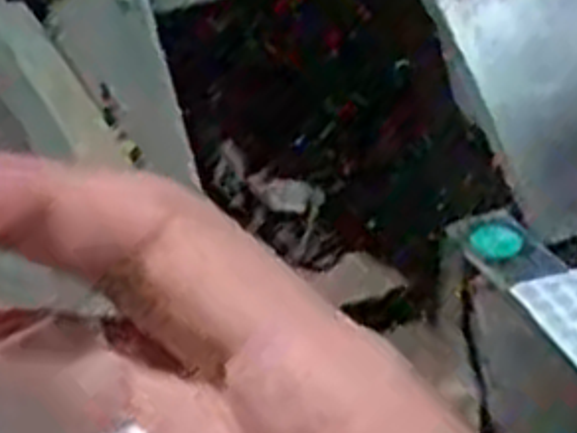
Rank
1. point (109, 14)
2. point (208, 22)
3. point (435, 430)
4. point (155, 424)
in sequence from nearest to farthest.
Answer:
point (435, 430) < point (155, 424) < point (208, 22) < point (109, 14)

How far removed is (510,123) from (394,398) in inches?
19.60

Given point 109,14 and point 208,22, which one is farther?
point 109,14

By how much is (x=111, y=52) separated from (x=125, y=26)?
2.14 inches

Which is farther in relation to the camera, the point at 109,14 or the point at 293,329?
the point at 109,14

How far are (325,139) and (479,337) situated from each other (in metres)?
0.42

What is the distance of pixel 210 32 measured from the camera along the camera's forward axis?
1.14m

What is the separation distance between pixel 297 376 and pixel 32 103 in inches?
46.72

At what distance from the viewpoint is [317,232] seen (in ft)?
3.96

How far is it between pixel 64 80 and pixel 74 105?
0.03 metres

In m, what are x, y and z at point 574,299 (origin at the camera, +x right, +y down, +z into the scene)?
(0.132, 0.039, 0.679)

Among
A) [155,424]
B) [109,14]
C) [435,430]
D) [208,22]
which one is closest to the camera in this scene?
[435,430]

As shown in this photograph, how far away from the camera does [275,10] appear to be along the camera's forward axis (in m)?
1.10

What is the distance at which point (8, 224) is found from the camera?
0.28m

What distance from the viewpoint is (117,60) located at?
4.263 ft

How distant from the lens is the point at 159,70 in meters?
1.18

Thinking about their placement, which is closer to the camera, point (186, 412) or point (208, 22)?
point (186, 412)

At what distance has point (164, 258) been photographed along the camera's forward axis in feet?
0.91

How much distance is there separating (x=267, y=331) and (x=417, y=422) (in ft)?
0.10

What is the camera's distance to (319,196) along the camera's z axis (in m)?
1.19

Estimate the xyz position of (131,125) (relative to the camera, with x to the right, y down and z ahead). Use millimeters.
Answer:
(-135, -79, 1309)

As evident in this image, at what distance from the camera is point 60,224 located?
0.28 metres

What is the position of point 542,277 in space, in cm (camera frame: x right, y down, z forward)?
(12.0, 2.9, 69.5)
